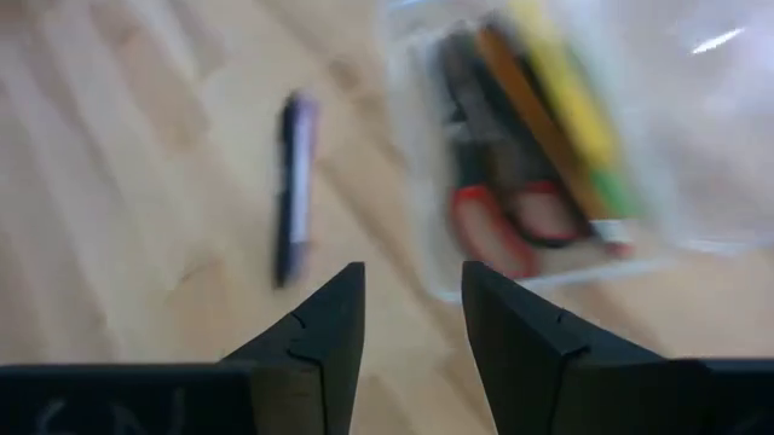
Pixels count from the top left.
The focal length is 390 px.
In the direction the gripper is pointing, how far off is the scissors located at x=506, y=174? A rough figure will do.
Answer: 0.15 m forward.
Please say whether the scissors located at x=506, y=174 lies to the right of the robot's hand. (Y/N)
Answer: Y
